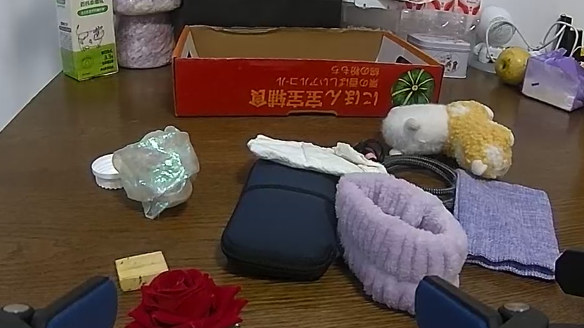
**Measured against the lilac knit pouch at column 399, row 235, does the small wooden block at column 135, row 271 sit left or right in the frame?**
left

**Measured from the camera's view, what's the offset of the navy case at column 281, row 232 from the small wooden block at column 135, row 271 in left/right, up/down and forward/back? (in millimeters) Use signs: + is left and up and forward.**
(-88, +23, +20)

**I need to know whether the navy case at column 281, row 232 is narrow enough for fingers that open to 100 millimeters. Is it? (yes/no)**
Yes

